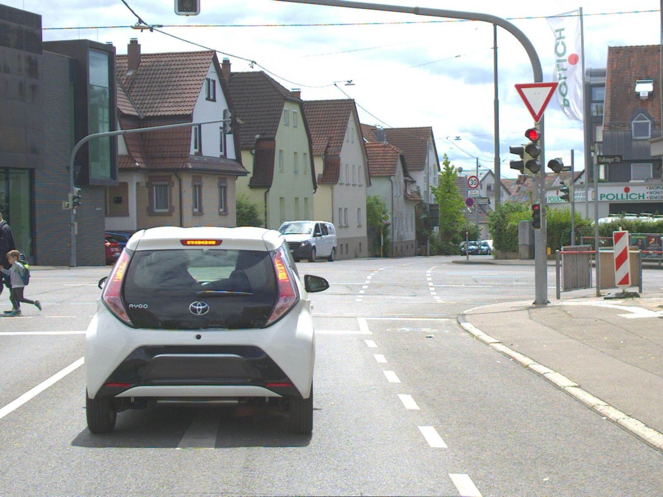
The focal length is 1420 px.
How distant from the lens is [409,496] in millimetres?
8014

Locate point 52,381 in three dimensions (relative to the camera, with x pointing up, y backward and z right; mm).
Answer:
(-1270, -13666, -2682)

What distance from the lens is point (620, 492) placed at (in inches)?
324

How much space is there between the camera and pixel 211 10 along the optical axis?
82.0 ft

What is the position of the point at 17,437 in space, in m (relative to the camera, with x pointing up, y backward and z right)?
(-1.32, -9.97, -2.20)

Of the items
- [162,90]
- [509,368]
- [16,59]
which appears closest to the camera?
[509,368]

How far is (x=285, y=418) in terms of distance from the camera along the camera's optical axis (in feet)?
32.3

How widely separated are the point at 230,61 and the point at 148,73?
4368mm

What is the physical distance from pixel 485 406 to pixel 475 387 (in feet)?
4.80

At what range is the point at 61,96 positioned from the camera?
5862 cm

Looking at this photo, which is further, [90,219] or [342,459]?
[90,219]

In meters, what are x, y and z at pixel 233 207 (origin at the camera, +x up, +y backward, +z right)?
(2.24, -77.35, -5.34)

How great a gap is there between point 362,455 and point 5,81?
46.0m

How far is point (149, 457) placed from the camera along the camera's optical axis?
9202mm

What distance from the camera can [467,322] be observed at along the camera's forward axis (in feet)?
73.7

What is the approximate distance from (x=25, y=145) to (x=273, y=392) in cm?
4685

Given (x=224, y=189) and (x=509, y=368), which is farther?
(x=224, y=189)

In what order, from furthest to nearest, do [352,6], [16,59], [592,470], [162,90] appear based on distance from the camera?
[162,90], [16,59], [352,6], [592,470]

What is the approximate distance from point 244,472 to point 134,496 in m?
1.02

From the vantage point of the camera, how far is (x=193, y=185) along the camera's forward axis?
71763 mm

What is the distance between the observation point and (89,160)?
6132cm

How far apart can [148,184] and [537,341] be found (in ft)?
178

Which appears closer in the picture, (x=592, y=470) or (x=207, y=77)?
(x=592, y=470)
